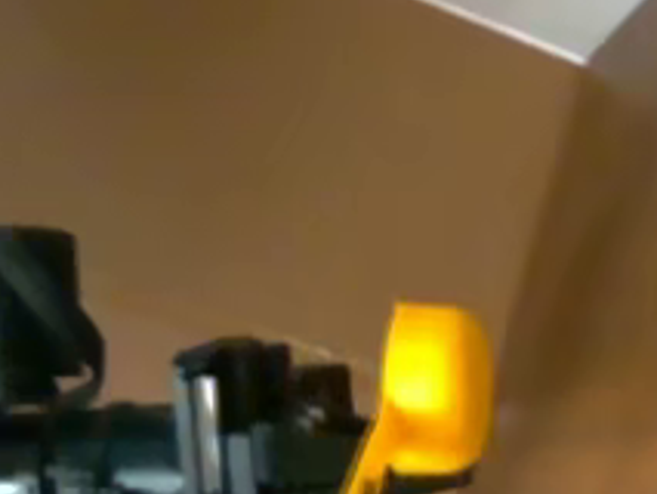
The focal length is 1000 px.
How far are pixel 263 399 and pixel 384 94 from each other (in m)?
0.77

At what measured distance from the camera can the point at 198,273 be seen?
3.448ft

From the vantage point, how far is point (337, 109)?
1.11 meters

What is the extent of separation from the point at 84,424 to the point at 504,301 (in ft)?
2.43

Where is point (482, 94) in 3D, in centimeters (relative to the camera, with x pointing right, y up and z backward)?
(17.6, 17.0, -113.6)

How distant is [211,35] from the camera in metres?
1.11

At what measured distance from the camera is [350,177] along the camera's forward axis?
1096 mm

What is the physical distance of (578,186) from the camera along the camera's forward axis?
94.1 centimetres

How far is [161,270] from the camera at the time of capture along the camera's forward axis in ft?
3.44

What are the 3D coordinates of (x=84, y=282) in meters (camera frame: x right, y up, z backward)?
(-0.239, -0.038, -1.035)

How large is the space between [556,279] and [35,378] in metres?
0.60

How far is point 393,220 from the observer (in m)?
1.09

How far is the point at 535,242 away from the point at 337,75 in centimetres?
28.7

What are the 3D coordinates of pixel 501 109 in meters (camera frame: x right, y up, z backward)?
(0.197, 0.153, -1.134)

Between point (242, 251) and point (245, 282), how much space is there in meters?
0.03

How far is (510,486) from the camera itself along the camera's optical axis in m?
0.82

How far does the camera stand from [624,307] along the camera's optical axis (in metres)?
0.71
